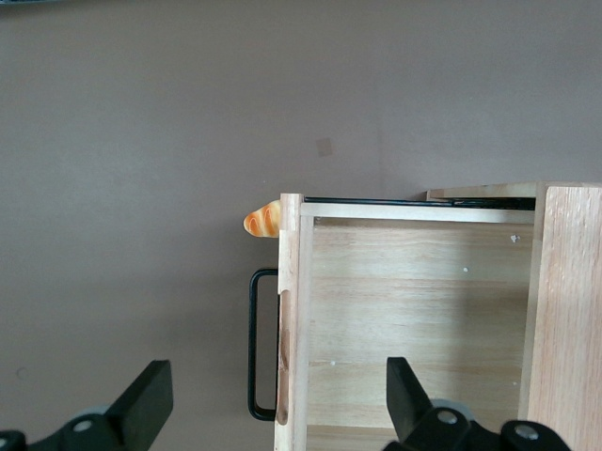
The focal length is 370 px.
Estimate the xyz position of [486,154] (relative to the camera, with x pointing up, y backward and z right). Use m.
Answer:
(0.131, -0.619, 0.312)

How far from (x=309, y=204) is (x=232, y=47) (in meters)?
0.410

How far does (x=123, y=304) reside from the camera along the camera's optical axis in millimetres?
654

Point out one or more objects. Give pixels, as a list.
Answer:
- long black handle (252, 343)

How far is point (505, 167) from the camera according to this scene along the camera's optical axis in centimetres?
62.0

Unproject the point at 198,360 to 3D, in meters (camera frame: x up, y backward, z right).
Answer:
(-0.235, -0.659, -0.190)

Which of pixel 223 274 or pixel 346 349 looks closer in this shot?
pixel 346 349

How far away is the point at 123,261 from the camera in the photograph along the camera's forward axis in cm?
64.7

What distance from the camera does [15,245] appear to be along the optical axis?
0.648m

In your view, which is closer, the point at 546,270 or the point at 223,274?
the point at 546,270

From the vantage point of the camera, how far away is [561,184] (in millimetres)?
305

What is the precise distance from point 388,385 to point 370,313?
29.9 cm

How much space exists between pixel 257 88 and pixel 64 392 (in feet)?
2.144

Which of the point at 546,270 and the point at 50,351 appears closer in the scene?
the point at 546,270

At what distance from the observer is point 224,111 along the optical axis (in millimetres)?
621

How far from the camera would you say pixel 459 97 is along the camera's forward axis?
61.2 cm

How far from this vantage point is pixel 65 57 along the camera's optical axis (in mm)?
618

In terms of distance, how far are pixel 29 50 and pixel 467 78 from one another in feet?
2.439
